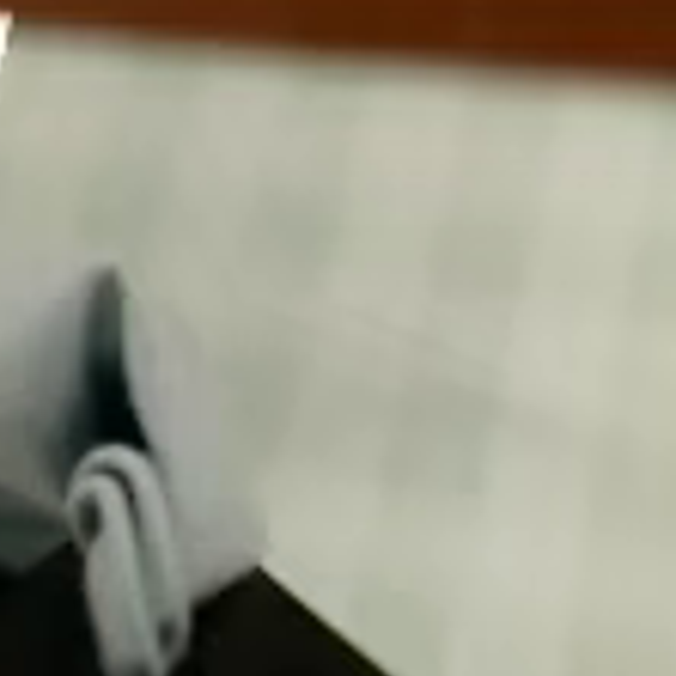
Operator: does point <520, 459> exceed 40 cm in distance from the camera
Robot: yes
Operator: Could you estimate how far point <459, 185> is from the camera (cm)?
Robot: 59.6 cm
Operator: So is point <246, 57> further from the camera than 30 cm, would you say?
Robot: yes
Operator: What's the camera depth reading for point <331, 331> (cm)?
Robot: 57.7 cm
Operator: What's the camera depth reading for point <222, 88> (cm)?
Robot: 62.7 cm
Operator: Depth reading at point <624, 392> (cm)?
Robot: 55.7 cm
